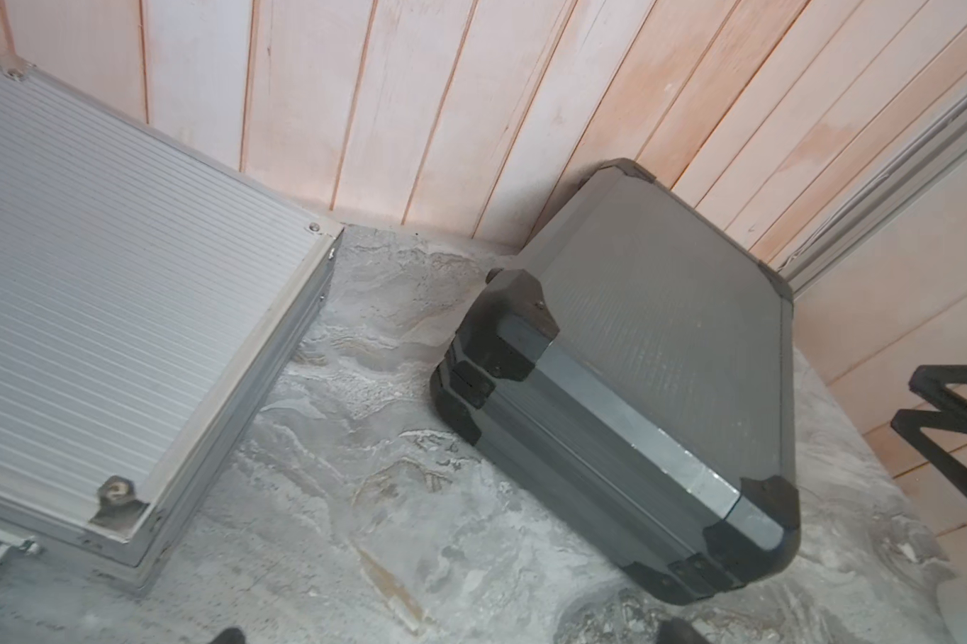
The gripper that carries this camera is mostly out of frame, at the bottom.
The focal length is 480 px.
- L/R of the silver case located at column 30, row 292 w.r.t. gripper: left
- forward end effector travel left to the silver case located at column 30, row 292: 130 millimeters
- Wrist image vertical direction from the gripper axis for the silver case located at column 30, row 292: up
